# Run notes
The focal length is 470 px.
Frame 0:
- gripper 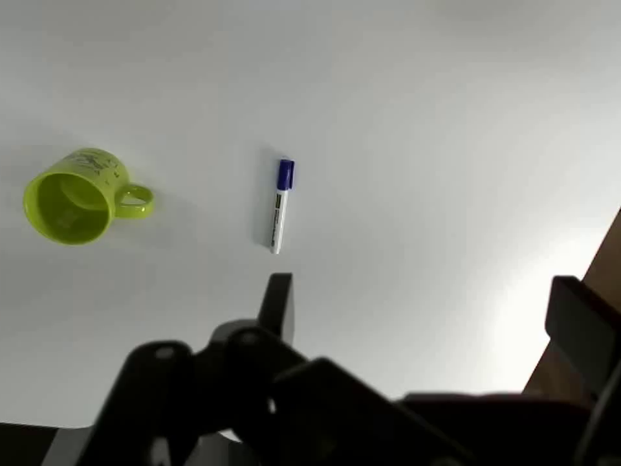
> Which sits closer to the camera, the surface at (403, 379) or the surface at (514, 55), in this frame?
the surface at (514, 55)
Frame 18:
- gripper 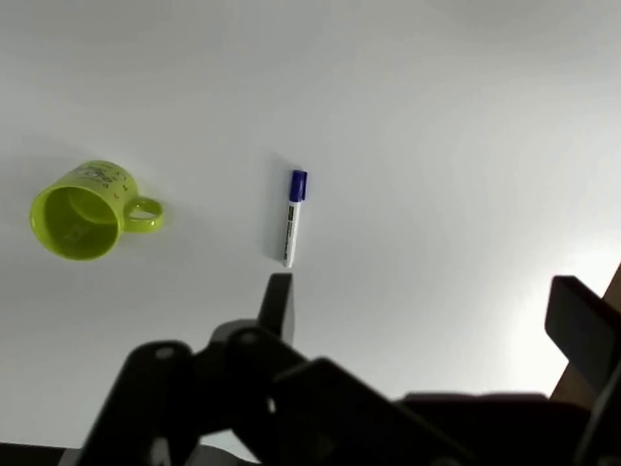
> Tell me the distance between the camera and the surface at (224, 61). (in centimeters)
approximately 53.8 centimetres
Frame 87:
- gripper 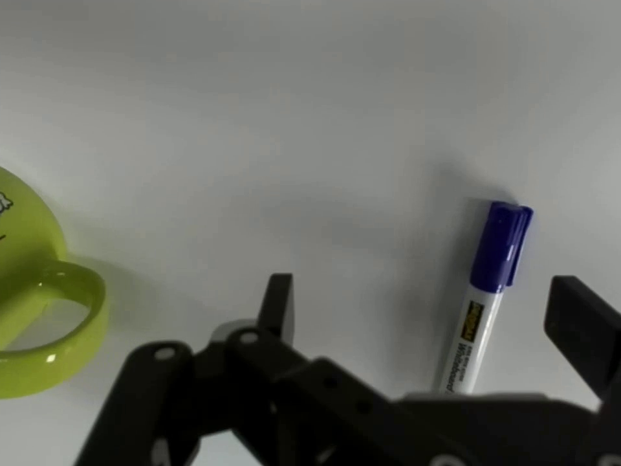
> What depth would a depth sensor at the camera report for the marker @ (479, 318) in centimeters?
approximately 20.6 centimetres
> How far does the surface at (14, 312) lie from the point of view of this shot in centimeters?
approximately 18.5 centimetres
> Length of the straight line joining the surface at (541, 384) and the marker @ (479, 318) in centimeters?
approximately 6.3 centimetres
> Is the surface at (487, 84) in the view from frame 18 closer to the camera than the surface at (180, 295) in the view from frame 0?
yes
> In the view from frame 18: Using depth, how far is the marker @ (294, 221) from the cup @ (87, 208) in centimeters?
approximately 24.7 centimetres
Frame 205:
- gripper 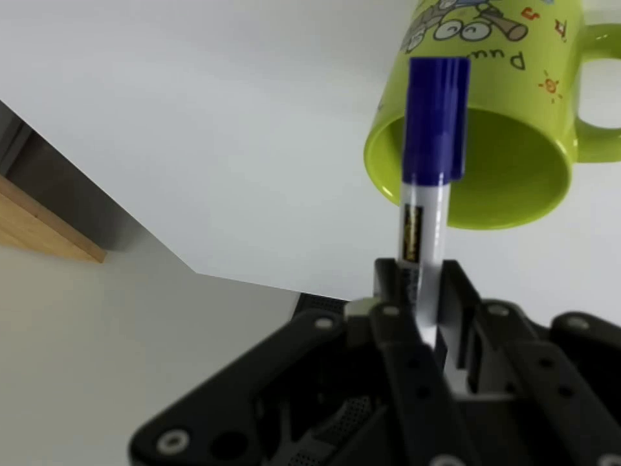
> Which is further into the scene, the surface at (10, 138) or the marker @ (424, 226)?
the surface at (10, 138)
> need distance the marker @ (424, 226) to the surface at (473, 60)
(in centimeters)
approximately 7.1 centimetres
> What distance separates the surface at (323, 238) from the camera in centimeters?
approximately 51.7 centimetres
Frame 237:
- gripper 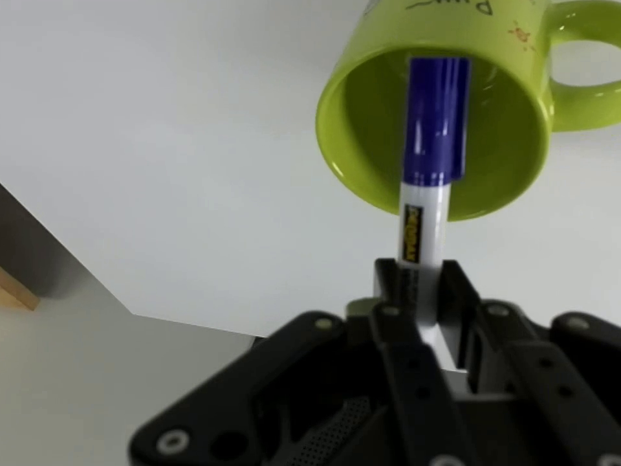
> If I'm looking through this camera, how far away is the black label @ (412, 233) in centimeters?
approximately 15.2 centimetres
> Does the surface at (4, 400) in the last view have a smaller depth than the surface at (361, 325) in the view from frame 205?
no
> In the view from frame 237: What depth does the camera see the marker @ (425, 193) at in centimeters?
approximately 14.6 centimetres
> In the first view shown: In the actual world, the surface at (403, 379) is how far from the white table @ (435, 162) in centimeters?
approximately 37.8 centimetres
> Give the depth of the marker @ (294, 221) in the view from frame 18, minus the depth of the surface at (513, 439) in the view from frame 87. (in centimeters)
52.2 centimetres
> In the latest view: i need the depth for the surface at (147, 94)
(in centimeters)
approximately 33.9 centimetres
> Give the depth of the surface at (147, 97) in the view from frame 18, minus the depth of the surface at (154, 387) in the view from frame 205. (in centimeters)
-47.0 centimetres
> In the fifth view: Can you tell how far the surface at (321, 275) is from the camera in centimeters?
approximately 45.6 centimetres
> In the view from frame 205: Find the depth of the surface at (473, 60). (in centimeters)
approximately 17.3 centimetres
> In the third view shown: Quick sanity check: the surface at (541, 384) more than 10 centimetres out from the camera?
yes
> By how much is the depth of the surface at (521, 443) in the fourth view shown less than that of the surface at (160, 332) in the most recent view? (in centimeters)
91.7 centimetres
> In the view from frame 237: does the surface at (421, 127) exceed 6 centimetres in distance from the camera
yes
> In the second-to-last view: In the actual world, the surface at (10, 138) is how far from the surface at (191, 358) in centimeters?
approximately 101.5 centimetres
